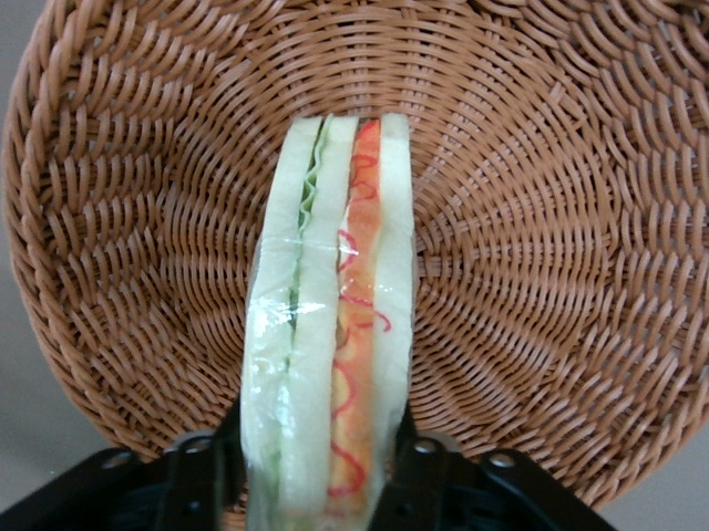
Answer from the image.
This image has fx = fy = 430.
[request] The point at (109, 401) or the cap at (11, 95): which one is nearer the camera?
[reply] No cap in view, so I can't say.
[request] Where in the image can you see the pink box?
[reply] This image doesn't seem to have a pink box in it.
[request] Tell me the distance between the point at (123, 64) and the point at (126, 41). No need to be exact.
[reply] The segment joining the point at (123, 64) and the point at (126, 41) has a length of 0.01 m.
